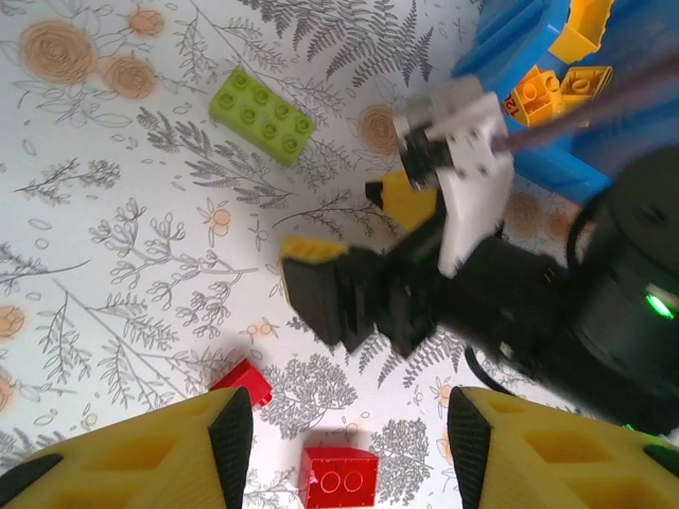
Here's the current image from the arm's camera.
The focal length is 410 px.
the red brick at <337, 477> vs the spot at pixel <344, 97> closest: the red brick at <337, 477>
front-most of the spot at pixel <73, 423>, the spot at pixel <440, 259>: the spot at pixel <440, 259>
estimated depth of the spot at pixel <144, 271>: 10.1 in
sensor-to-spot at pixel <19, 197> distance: 9.3 in
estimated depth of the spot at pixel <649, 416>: 6.1 in
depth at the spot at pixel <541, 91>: 12.6 in
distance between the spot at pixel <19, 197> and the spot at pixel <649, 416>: 12.9 in
